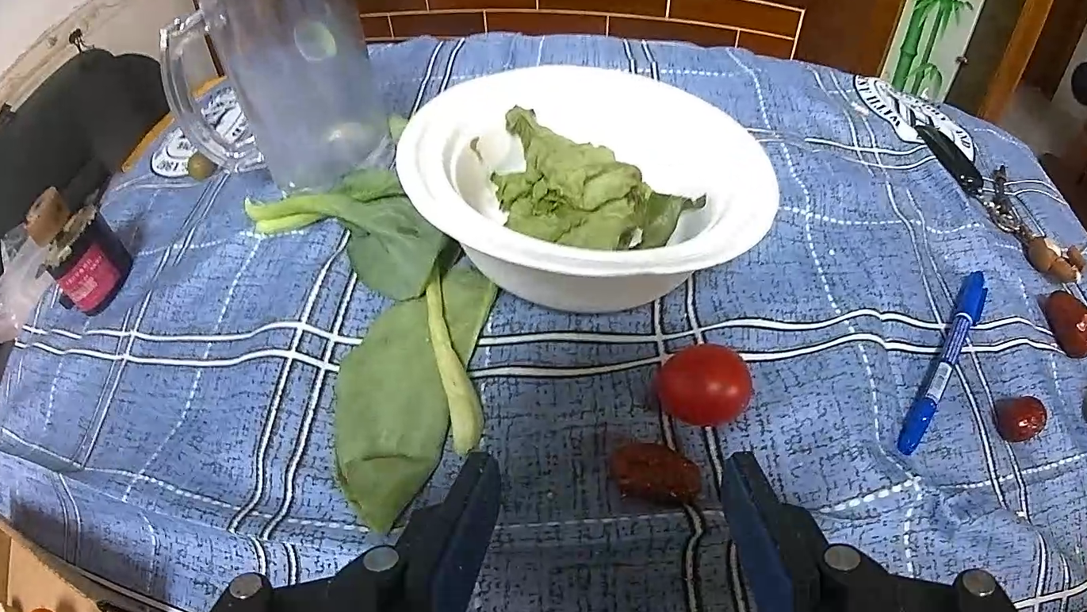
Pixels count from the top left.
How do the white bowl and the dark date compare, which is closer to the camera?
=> the dark date
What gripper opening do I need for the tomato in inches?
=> 1.4 inches
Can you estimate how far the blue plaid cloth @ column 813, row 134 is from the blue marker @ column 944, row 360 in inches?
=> 7.0 inches
